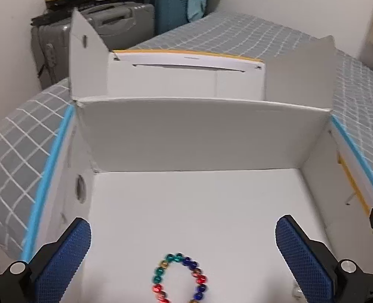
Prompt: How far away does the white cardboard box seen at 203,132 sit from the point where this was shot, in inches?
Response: 11.0

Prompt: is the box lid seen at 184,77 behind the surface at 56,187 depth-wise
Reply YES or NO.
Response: YES.

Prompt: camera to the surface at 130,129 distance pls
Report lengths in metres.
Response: 0.263

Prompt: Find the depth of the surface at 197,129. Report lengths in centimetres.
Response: 27.6

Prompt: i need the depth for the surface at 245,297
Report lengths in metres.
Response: 0.210

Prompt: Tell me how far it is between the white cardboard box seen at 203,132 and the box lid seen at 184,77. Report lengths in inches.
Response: 8.9

